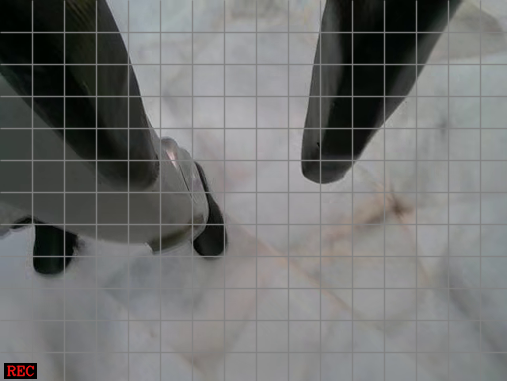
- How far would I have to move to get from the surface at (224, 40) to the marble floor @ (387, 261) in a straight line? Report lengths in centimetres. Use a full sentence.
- A straight line from the surface at (224, 40) to the marble floor @ (387, 261) would be 57.9 cm long.
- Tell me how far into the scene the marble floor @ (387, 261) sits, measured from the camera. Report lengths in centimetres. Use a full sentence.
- The estimated depth of the marble floor @ (387, 261) from the camera is 63.8 cm.
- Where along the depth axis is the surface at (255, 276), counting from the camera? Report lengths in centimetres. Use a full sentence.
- The scene depth at the surface at (255, 276) is 61.8 cm.
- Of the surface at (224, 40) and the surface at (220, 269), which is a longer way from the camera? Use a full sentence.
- Between the surface at (224, 40) and the surface at (220, 269), the more distant from the lens is the surface at (224, 40).
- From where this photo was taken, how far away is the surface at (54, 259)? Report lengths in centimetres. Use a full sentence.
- The surface at (54, 259) lies at roughly 58.9 cm from the camera.
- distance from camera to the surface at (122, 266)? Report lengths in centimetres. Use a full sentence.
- In this image, the depth of the surface at (122, 266) is roughly 61.0 cm.
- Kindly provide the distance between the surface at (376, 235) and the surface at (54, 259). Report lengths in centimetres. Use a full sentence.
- The surface at (376, 235) and the surface at (54, 259) sit about 61.7 cm from each other.
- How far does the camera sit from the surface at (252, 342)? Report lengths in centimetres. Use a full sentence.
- Measured from the camera, the surface at (252, 342) is 59.5 cm away.
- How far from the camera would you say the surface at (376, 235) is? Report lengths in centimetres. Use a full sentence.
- Along the camera's viewing axis, the surface at (376, 235) is 64.7 cm out.
